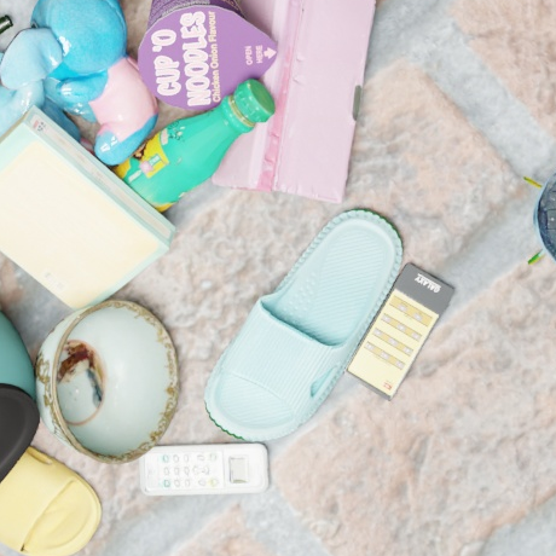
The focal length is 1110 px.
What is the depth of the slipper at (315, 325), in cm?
112.9
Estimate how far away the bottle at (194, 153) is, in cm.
111.6
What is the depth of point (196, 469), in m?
1.138
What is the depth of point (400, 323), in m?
1.137
